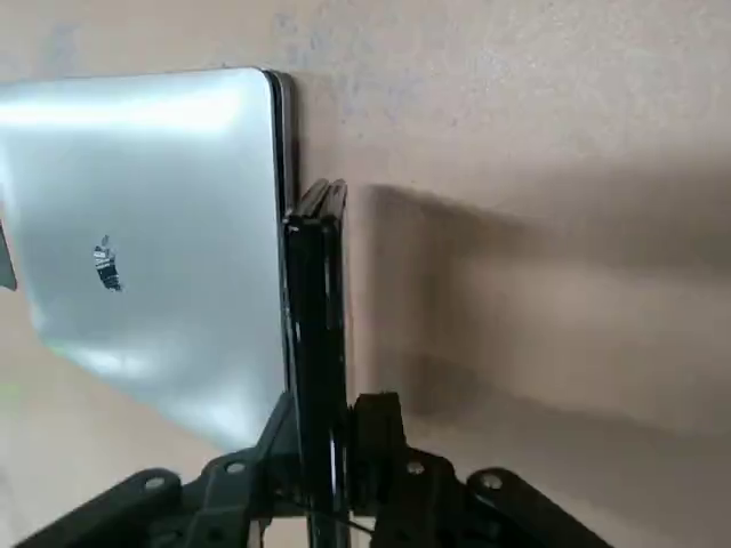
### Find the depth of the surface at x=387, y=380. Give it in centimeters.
19.1cm

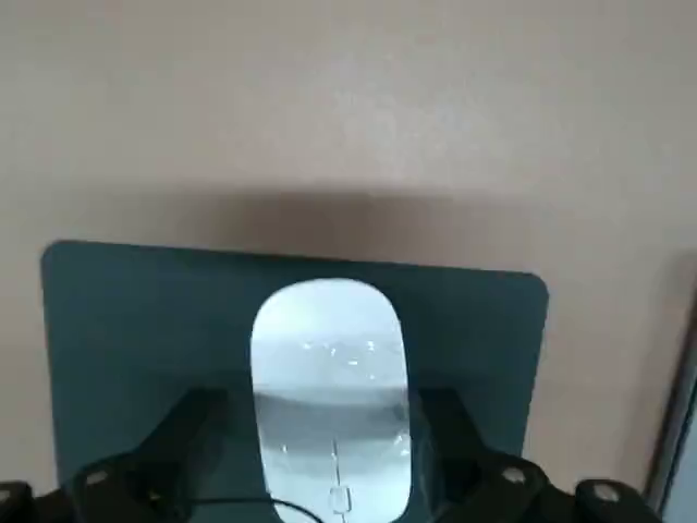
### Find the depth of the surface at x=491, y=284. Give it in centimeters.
17.2cm

